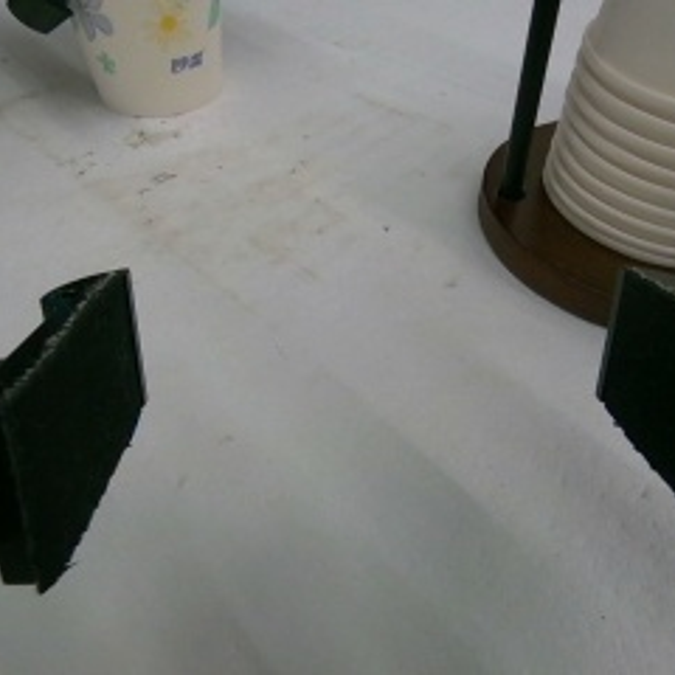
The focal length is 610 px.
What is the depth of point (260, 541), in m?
0.126
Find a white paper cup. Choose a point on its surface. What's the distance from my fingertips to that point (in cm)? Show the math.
Where the fingertips would meet: at (371, 372), depth ≈ 11.2 cm
White paper cup: at (147, 37), depth ≈ 22.5 cm
Ahead = object depth − fingertip depth = 22.5 − 11.2 = 11.3 cm
Right of the fingertips ≈ -7.3 cm
Down from the fingertips ≈ -11.7 cm
Distance = √(ahead² + right² + down²) = √(11.3² + (-7.3)² + (-11.7)²) = 17.8 cm
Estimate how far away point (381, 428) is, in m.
0.145
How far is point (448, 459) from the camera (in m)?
0.140
